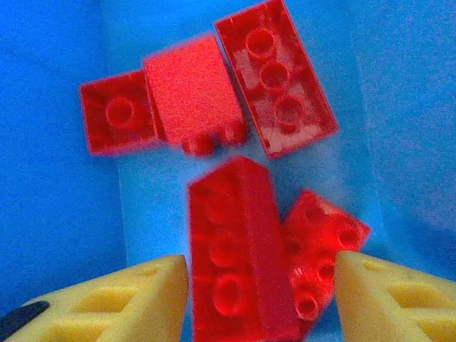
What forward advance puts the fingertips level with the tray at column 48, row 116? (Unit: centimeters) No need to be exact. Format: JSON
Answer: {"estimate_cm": 4}
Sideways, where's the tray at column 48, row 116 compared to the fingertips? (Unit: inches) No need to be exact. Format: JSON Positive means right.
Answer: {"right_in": -3}
